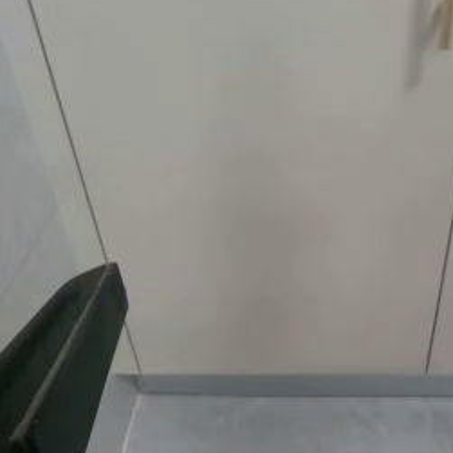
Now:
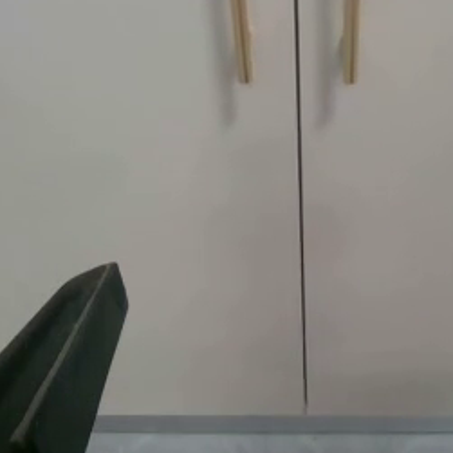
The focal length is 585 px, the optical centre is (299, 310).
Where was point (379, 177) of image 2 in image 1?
out of view
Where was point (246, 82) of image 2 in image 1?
[444, 48]
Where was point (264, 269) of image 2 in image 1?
[419, 227]
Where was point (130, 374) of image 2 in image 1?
[270, 331]
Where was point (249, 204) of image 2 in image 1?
[419, 164]
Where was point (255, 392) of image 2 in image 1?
[384, 350]
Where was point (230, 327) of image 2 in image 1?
[374, 284]
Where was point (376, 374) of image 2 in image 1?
out of view
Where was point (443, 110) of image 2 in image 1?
out of view
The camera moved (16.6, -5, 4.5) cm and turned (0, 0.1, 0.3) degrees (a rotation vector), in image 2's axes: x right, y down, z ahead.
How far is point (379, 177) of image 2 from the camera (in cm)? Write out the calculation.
Match in image 1: out of view, so can't triangulate
Depth ≈ 52.3 cm
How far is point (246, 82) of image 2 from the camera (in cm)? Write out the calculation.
Match in image 1: (444, 48)
Lens distortion: small
Without the rotation = (444, 48) rotated by (0, -0.1, -0.3) degrees = (442, 47)
Parallax in x = 442 - 246 = 196 px
Pixels from centre = 442 - 299 = 143 px
Depth = (focal length × move right - pixels from centre × move ahead) / parallax = (585 × 16.6 - 143 × 4.5) / 196 = (9711 - 643.5) / 196 = 9067.5 / 196 = 46.3 cm
